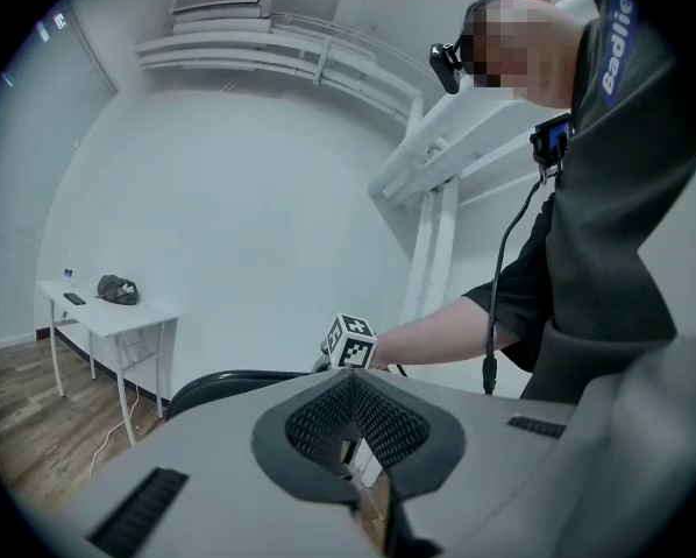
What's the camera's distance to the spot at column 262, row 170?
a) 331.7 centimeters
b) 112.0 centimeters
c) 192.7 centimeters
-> b
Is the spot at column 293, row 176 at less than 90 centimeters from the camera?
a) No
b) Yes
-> a
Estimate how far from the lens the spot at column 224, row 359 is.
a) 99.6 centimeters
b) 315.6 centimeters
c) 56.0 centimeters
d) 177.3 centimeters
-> a
